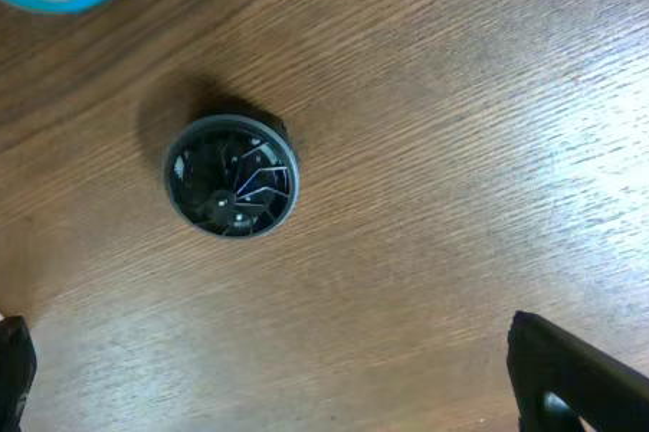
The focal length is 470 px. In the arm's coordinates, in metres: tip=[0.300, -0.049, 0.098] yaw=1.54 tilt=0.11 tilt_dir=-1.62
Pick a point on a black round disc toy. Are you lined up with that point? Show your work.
Black round disc toy: pixel (230, 173)
Going straight down, the gripper lands at: (284, 170)
Error right in the picture ≈ -0.020 m
Error up in the picture ≈ -0.002 m
Picture right, in the arm's axes = (cos(yaw), sin(yaw)) = (cos(1.54), sin(1.54)) = (0.031, 1.000)
Picture up, in the arm's axes = (-sin(yaw), cos(yaw)) = (-1.000, 0.031)
Move = error right × picture right + error up × picture up = -0.020 × (0.031, 1.000) + (-0.002) × (-1.000, 0.031) = (0.001, -0.020) m
Goal = tip + move = (0.300, -0.049) + (0.001, -0.020) = (0.301, -0.069) m
Distance to move = √(0.001² + (-0.020)²) = 0.02002 m
Lined up (within 0.02 m)? 0.02002 ≥ 0.02, so no
